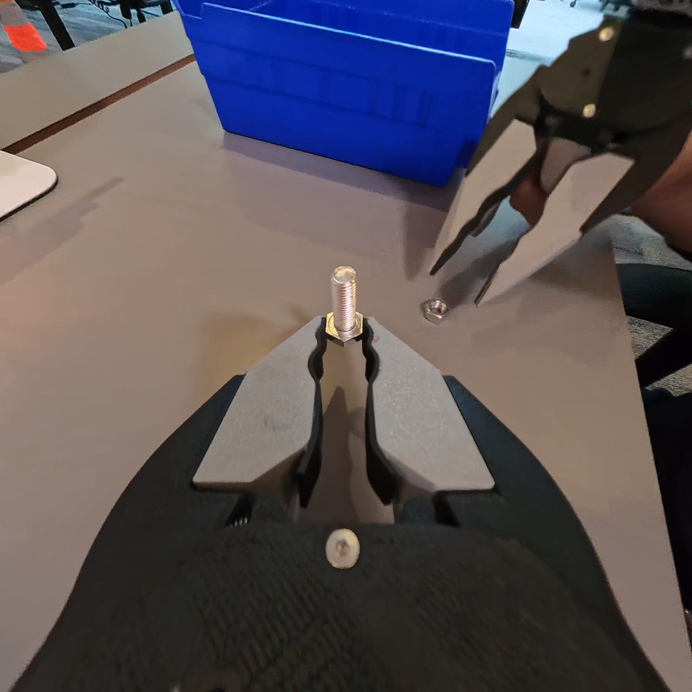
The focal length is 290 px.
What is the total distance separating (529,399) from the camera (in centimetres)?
18.8

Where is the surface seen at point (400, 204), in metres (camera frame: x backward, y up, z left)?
(-0.287, 0.140, -0.054)

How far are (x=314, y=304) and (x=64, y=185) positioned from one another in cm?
27.3

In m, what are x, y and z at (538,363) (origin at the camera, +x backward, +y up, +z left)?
(-0.202, -0.012, -0.134)

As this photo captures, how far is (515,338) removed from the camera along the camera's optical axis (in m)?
0.212

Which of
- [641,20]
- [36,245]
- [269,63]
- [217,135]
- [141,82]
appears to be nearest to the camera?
[641,20]

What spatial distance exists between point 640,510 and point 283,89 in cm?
41.7

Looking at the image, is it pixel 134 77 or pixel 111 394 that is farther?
pixel 134 77

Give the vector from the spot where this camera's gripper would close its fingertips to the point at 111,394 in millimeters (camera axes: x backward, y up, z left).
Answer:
(-21, -43, 140)

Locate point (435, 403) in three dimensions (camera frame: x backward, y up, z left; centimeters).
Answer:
(-8.4, -1.7, -2.6)

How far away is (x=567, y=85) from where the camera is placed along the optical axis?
16.5 cm

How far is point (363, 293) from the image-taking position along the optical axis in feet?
0.740

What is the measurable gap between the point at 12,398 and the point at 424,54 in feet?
1.181

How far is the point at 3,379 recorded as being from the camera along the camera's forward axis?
17.4cm

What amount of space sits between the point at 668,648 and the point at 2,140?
635mm

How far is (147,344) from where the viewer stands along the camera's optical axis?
0.192 meters

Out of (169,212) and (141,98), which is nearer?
(169,212)

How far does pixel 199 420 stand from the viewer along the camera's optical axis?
0.078 meters

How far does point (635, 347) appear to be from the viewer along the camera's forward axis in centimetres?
112.5

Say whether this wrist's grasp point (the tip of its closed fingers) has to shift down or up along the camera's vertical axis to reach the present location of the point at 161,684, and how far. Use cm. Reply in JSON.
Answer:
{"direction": "down", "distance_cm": 5.7}

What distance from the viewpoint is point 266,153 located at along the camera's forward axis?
32.0 cm

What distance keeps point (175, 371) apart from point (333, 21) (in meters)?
0.481

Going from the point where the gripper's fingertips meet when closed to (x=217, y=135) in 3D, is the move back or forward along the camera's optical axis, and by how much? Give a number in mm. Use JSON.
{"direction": "forward", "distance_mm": 181}

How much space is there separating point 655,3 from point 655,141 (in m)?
0.062

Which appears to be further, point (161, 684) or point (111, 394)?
point (111, 394)

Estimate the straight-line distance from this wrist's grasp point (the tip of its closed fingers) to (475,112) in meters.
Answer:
0.226

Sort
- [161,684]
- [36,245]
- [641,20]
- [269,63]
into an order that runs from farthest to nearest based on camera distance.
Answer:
[269,63] → [36,245] → [641,20] → [161,684]
